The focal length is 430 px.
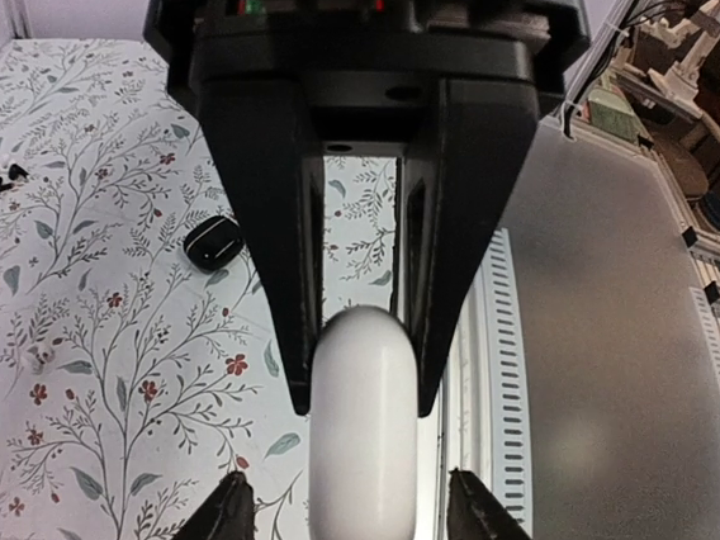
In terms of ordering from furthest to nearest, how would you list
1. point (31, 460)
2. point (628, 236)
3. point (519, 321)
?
point (628, 236) → point (519, 321) → point (31, 460)

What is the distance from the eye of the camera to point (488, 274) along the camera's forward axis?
43.2cm

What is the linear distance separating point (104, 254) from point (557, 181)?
0.566 metres

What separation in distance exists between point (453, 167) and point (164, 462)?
0.293 metres

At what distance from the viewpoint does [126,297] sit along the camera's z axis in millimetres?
333

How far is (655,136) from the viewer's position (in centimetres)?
153.8

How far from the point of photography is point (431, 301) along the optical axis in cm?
9.0

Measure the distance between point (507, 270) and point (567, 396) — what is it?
14.5 centimetres

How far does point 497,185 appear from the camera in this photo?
8.1cm

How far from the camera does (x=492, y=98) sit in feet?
0.244

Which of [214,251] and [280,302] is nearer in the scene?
[280,302]

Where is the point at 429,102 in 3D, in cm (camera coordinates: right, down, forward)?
(1.5, -3.6, 8.7)

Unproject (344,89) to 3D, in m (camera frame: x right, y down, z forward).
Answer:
(-0.003, -0.037, 0.083)

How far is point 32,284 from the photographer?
0.314 metres

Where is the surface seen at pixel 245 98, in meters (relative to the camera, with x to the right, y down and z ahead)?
(-0.022, -0.033, 0.076)

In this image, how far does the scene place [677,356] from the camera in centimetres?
43.5

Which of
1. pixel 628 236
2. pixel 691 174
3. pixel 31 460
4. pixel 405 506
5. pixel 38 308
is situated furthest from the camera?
pixel 691 174

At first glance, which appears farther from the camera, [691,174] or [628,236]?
[691,174]

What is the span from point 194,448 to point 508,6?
12.37 inches

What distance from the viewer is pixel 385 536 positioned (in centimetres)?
7.6

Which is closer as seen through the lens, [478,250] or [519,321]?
[478,250]

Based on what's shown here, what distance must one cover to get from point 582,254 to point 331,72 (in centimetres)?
50.0

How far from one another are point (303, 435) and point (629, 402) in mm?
337
